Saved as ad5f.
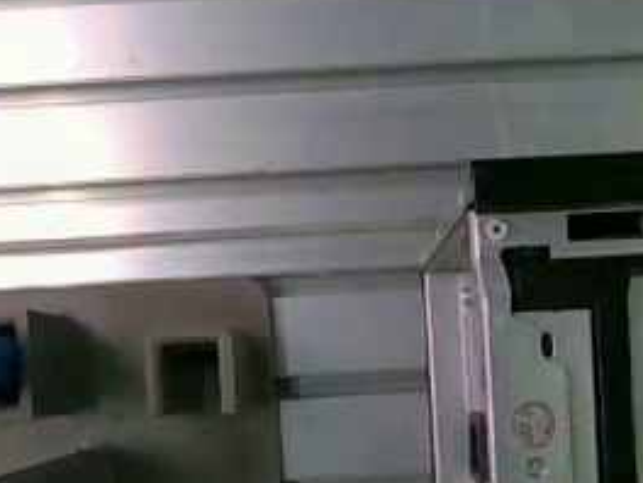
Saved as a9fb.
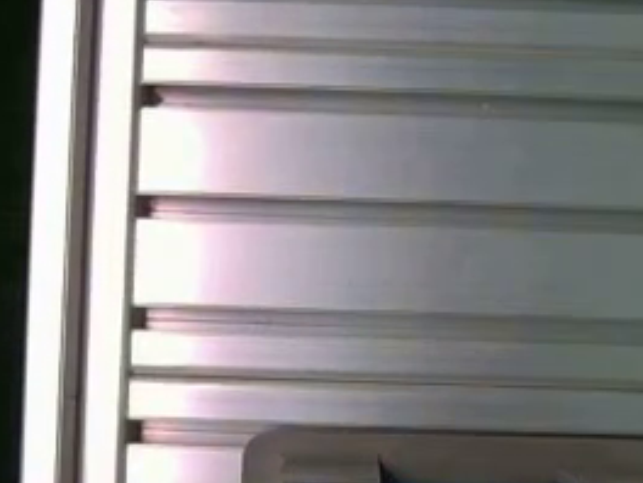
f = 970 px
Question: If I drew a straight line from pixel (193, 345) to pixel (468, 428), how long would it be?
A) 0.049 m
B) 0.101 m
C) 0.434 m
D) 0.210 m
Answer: B) 0.101 m

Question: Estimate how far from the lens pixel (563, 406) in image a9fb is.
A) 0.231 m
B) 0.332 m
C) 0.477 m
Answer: B) 0.332 m

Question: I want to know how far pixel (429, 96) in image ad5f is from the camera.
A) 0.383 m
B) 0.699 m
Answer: A) 0.383 m

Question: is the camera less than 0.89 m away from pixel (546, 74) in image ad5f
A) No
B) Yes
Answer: B) Yes

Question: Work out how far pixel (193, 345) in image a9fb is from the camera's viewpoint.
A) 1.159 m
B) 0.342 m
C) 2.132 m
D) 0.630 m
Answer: B) 0.342 m

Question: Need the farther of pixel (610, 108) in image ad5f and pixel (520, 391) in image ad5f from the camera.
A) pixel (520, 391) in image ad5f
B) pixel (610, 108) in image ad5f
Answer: B) pixel (610, 108) in image ad5f

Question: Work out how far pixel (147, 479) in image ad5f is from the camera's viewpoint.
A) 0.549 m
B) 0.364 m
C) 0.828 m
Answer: B) 0.364 m

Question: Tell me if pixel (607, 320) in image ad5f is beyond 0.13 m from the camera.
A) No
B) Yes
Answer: B) Yes

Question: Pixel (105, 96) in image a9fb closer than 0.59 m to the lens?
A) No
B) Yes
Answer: B) Yes

